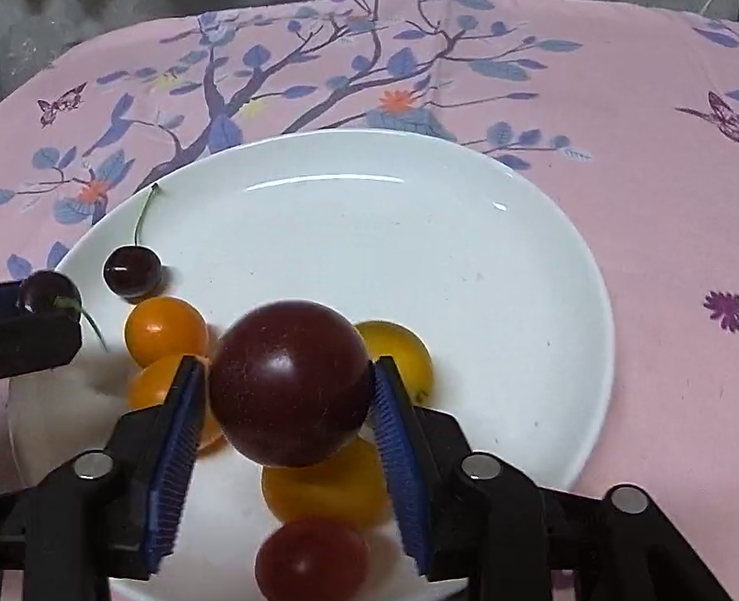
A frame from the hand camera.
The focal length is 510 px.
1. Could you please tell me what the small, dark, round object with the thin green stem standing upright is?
It looks like a dark cherry.
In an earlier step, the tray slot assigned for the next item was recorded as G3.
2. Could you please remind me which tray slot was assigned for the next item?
Slot G3.
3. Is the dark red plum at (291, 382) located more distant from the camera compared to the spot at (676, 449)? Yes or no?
No
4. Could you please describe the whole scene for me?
A black gripper with blue pads is holding a round, dark red fruit above a white plate. Several smaller orange, yellow and red fruits and a dark cherry rest on the plate, and another dark cherry is at the left edge by a black gripper part. The plate sits on a pink tablecloth printed with branches, leaves and butterflies.
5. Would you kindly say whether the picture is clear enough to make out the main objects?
Yes, the main objects are easy to make out, though the image is a little soft.
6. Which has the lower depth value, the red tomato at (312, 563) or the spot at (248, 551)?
The red tomato at (312, 563)
